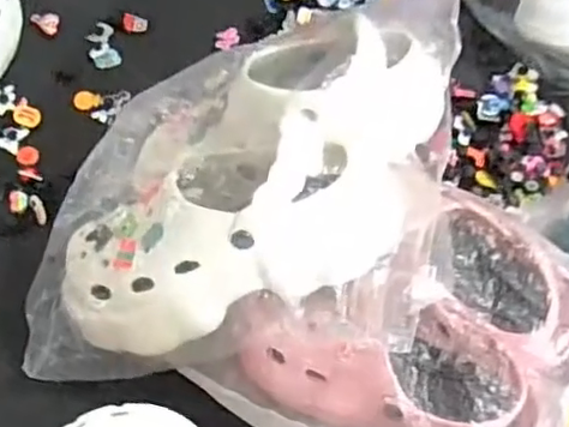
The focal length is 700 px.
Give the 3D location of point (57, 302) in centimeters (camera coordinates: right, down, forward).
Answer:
(-18.9, 7.4, 56.4)

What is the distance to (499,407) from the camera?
1.531 feet

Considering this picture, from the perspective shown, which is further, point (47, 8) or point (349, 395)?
point (47, 8)

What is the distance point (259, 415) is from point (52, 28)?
50.3 centimetres

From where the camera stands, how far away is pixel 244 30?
2.696ft

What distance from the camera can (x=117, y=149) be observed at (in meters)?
0.581

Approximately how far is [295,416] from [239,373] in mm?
57

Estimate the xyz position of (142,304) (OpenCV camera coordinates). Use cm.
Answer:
(-10.9, 6.9, 52.4)

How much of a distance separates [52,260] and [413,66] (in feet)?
1.055

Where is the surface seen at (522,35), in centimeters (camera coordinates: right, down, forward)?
(23.8, -17.5, 78.4)

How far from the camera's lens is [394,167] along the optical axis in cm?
52.5

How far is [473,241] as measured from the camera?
536 millimetres

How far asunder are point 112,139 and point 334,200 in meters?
0.208

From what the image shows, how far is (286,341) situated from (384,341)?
92 millimetres

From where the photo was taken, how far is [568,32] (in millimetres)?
753

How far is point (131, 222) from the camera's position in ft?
1.782

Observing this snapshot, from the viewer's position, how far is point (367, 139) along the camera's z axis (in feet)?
1.862

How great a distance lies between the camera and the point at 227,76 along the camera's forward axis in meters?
0.580

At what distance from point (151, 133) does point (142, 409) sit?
0.725 feet
